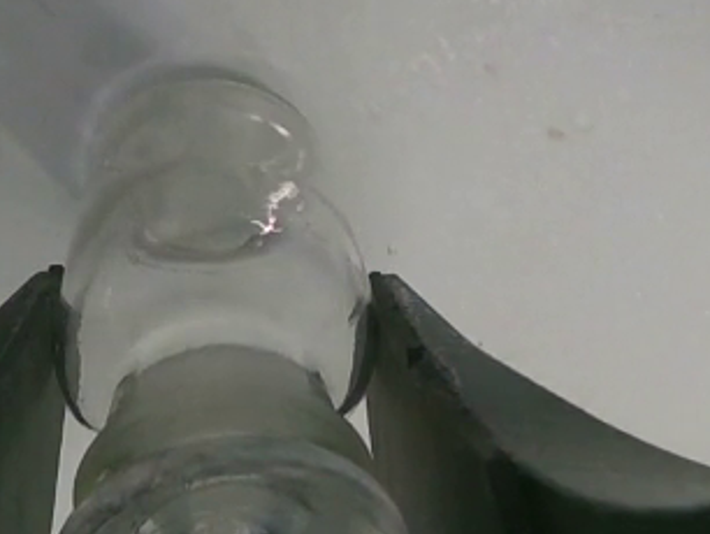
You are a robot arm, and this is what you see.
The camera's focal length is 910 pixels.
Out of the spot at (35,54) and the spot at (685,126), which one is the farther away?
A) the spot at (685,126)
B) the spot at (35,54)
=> A
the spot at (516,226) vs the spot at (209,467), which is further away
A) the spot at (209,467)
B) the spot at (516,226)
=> B
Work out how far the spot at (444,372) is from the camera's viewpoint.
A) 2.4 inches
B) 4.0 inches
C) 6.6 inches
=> B
